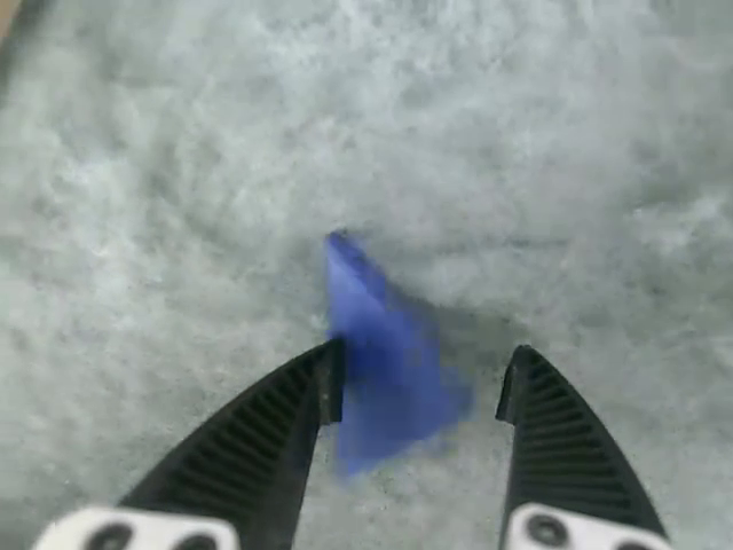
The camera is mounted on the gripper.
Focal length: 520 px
**Question:** camera to the spot at pixel (647, 211) distance pls
Options: 108 mm | 37 mm | 22 mm | 64 mm
**Answer:** 108 mm

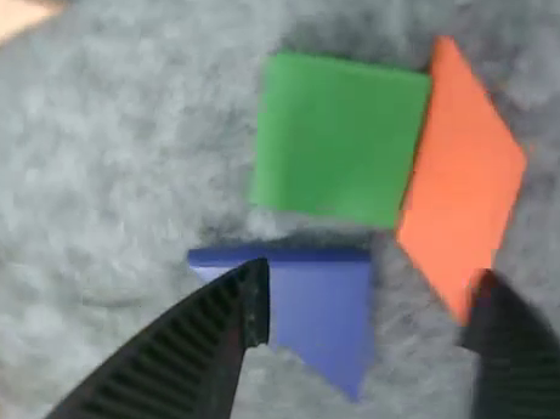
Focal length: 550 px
**Question:** camera to the dark blue triangle near (315, 301) distance pls
Options: 149 mm | 69 mm | 32 mm
**Answer:** 149 mm

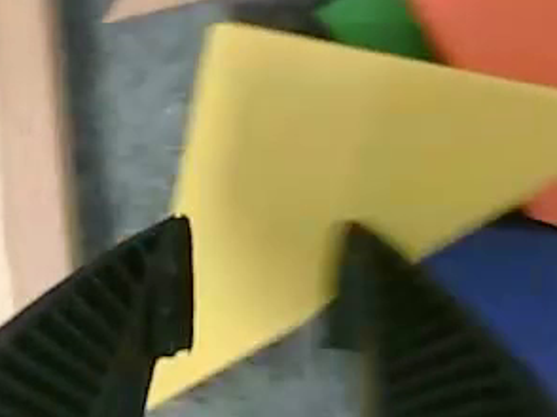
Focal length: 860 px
**Question:** camera to the wooden tray near (21, 0) distance pls
Options: 137 mm | 231 mm
**Answer:** 137 mm

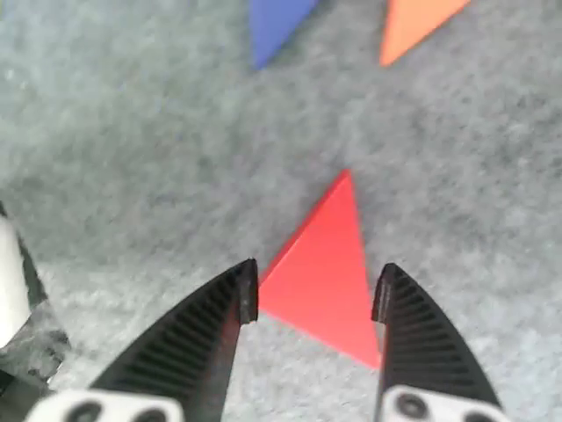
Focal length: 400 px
**Question:** camera to the red triangle near (327, 234) distance pls
Options: 153 mm | 80 mm
**Answer:** 153 mm

